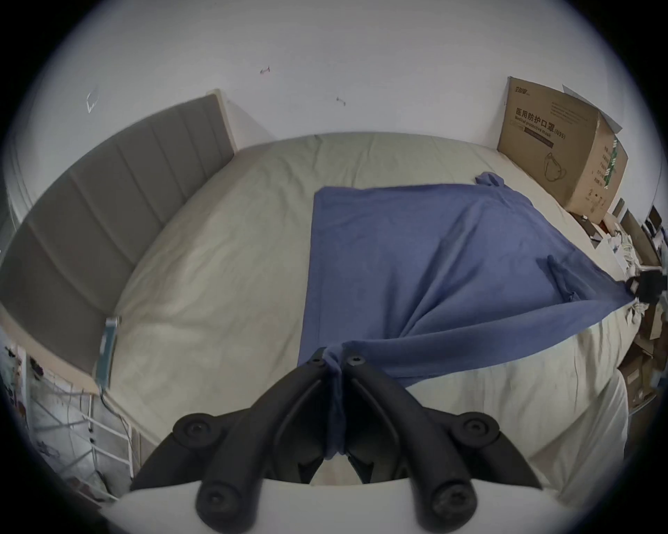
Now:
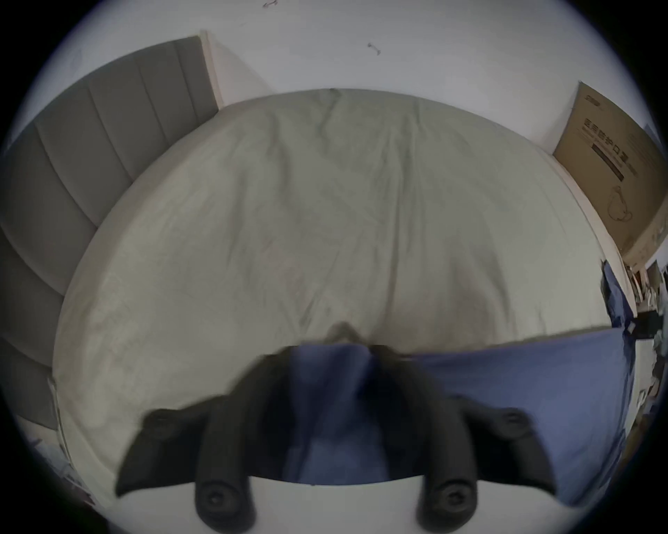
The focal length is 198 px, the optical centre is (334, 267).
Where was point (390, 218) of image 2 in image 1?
[344, 199]
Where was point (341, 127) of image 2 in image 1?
[324, 165]
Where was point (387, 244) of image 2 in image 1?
[343, 206]
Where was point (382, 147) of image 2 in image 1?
[344, 174]
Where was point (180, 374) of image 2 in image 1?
[271, 249]
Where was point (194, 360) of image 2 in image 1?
[277, 243]
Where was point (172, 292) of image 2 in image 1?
[262, 229]
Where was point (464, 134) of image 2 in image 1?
[398, 154]
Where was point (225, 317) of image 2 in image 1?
[289, 230]
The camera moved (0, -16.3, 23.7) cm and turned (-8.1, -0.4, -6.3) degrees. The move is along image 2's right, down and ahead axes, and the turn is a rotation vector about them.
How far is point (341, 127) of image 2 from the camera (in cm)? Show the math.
Same point in image 1: (324, 165)
Lens distortion: too large to triangulate
Depth ≈ 25.8 cm
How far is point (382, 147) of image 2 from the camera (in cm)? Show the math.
Same point in image 1: (344, 174)
Lens distortion: too large to triangulate
Depth ≈ 21.7 cm
